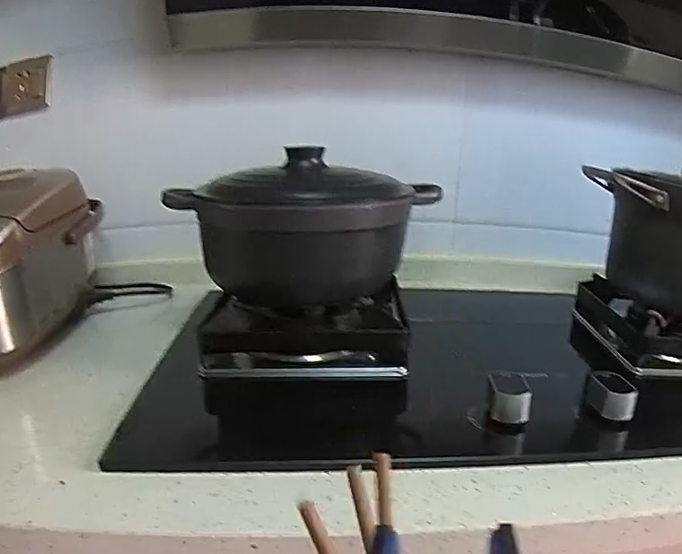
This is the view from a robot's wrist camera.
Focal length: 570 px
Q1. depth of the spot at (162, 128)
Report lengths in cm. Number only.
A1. 87

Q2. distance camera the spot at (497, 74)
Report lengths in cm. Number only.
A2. 84

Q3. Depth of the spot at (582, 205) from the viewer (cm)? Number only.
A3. 90

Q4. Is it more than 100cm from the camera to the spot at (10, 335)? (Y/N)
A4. N

